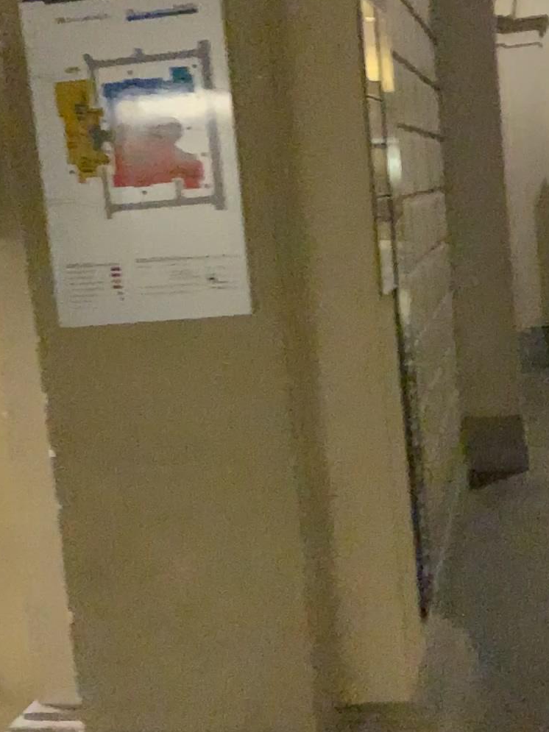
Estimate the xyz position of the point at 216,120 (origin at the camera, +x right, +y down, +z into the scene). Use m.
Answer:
(-0.12, -0.50, 2.35)

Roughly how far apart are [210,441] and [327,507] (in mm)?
292

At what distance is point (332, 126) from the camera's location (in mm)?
2482

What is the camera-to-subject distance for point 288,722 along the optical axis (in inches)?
101

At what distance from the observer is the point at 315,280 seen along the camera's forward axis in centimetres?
251

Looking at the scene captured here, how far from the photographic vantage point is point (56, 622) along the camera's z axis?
2840 millimetres

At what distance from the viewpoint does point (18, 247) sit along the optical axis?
2854 mm

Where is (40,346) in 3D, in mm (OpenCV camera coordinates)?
(-508, -42, 2546)

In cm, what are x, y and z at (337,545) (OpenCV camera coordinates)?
(14, 39, 256)

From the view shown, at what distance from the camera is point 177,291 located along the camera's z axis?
8.00 feet

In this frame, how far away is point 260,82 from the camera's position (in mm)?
2413

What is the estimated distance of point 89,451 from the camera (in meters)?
2.57

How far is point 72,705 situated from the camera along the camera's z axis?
2.77 meters
